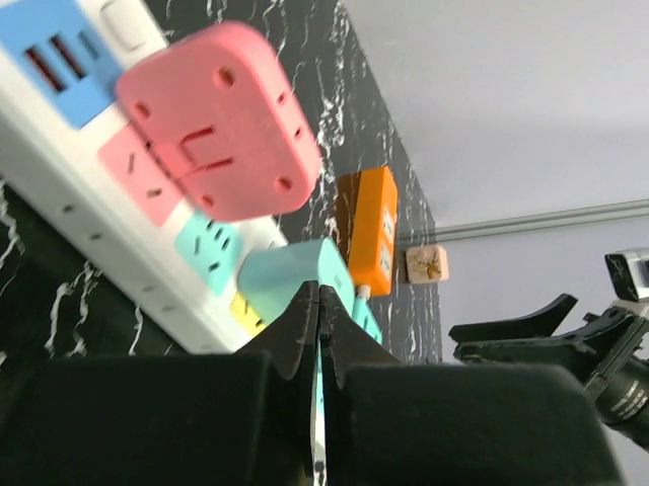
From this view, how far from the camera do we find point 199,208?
168mm

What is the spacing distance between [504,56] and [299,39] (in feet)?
1.13

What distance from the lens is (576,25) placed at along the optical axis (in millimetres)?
502

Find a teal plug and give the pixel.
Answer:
(289, 278)

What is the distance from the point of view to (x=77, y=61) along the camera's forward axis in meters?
0.12

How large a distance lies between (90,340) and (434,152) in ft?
2.31

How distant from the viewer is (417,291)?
2.250 ft

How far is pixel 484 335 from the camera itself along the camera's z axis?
0.39 meters

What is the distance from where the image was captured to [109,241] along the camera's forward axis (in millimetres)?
138

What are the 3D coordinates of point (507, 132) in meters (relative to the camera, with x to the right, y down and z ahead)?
(0.316, -0.200, 0.684)

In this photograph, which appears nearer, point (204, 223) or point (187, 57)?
point (187, 57)

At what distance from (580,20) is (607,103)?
0.564 ft

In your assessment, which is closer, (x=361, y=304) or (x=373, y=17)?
(x=361, y=304)

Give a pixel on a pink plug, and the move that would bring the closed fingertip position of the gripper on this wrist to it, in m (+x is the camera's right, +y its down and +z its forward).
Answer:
[218,122], offset (-0.033, -0.060, -0.021)

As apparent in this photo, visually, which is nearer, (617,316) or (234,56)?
(234,56)

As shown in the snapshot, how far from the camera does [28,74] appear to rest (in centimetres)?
11.1

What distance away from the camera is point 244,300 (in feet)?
0.62

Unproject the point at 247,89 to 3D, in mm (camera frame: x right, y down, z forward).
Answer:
(-23, -47, 118)

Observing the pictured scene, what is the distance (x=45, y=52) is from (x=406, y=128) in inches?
25.30
